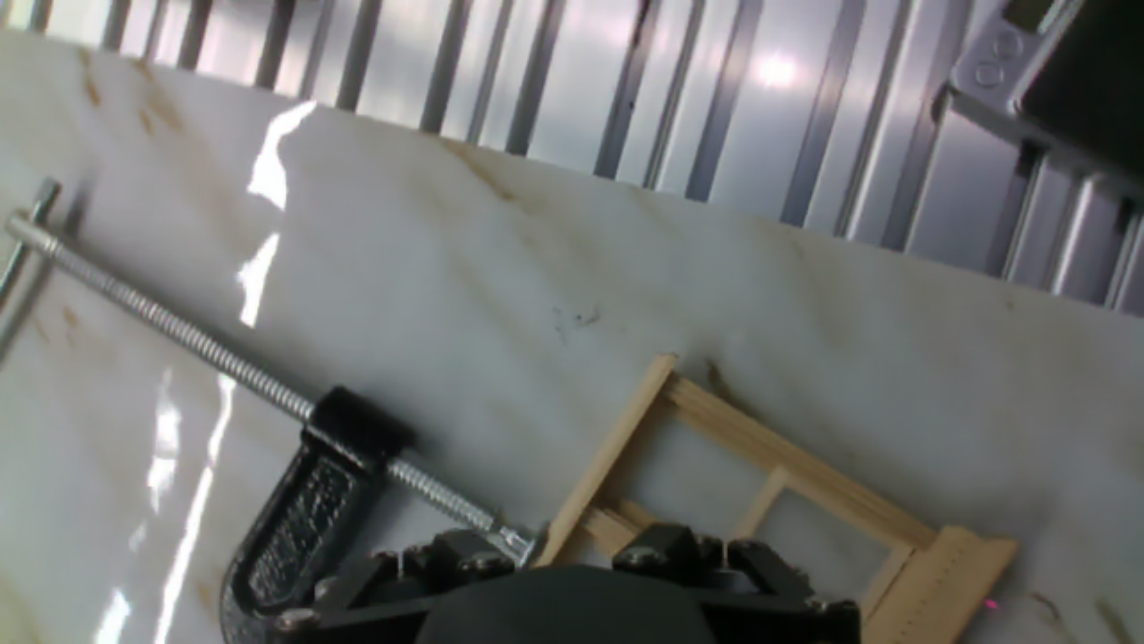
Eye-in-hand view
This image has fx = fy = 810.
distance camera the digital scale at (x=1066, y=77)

30.1 centimetres.

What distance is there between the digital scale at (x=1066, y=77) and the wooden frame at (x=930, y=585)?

19.6 centimetres.

